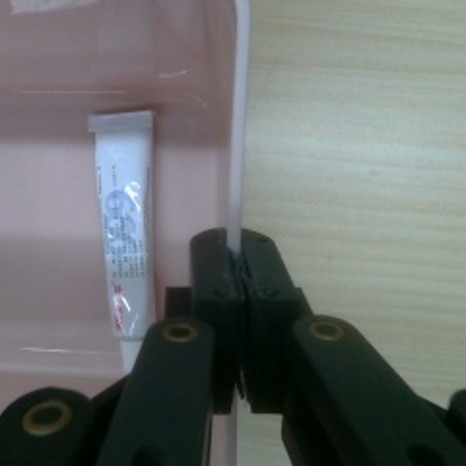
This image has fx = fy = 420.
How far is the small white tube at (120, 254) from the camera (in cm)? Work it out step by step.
Physical size ≈ 11.1 cm
Endpoints: (120, 113), (120, 338)
Size in the image = 338 - 113 = 225 px
Distance from the camera = focal length × physical size / size in the image = 420 × 11.1 / 225 = 20.7 cm
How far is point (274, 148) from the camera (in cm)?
21.1
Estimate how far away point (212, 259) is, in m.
0.094
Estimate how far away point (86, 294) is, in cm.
21.5
